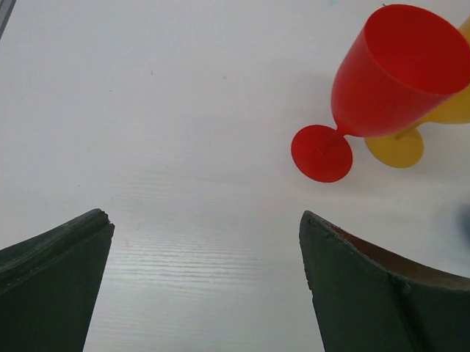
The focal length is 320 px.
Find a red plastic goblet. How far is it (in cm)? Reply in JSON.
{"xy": [407, 67], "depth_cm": 25.7}
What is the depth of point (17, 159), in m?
0.34
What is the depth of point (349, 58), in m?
0.24
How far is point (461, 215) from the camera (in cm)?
36.0
